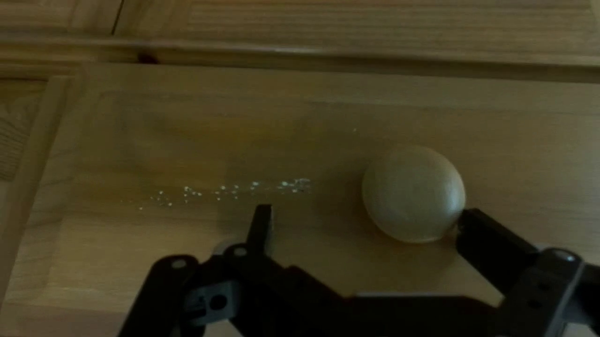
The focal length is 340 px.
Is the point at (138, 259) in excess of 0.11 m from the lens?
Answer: Yes.
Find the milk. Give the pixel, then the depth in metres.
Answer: Not in view.
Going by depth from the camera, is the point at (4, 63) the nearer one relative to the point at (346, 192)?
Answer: No.
